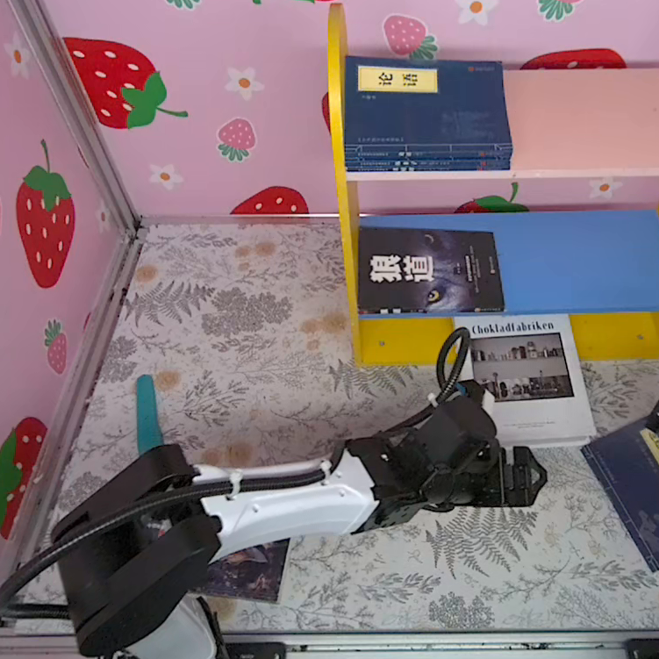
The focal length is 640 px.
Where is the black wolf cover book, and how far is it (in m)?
(404, 270), 0.953 m
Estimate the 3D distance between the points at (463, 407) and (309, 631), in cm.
37.6
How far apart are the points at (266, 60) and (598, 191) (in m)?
0.661
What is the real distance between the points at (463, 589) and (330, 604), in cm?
17.1
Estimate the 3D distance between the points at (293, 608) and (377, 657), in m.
0.120
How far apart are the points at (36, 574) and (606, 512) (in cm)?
71.9
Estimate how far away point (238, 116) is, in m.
1.109
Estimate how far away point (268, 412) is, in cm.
98.6
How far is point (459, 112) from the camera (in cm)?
73.3
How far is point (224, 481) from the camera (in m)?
0.483
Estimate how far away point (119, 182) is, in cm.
119.6
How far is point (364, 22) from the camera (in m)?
0.982
